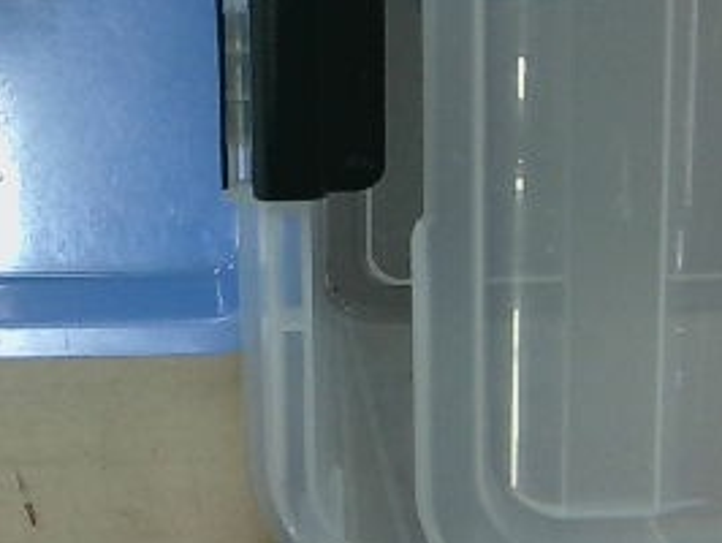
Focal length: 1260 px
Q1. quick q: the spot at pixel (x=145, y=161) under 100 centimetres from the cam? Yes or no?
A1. yes

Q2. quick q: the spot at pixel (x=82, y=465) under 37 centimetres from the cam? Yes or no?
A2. no

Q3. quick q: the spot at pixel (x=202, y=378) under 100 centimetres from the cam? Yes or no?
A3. yes

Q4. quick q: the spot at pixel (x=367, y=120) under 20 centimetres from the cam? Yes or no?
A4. no

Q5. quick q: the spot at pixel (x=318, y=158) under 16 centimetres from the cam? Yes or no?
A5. no

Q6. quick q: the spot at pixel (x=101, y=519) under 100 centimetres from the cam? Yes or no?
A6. yes

